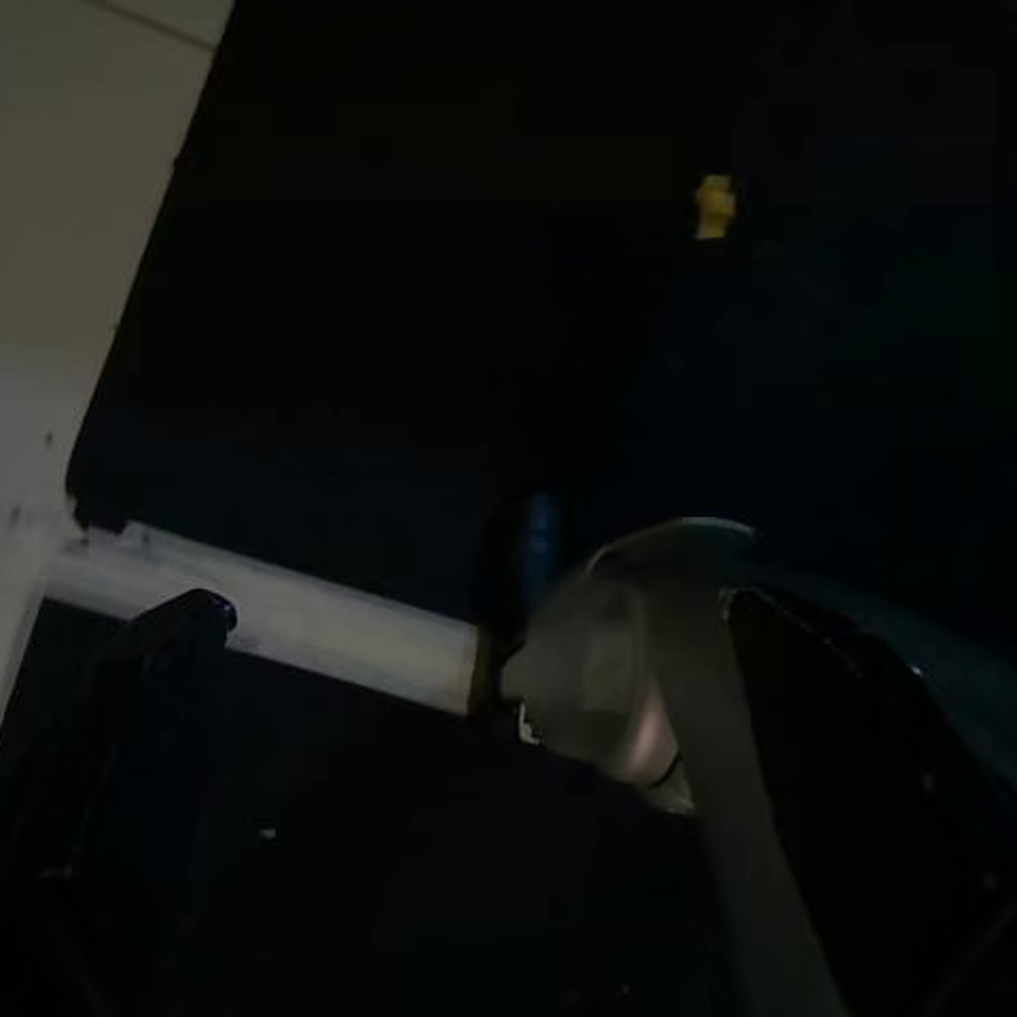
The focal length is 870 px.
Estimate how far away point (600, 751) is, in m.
0.320
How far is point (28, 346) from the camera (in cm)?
62.2
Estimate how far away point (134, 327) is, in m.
0.629
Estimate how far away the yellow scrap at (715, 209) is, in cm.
64.6
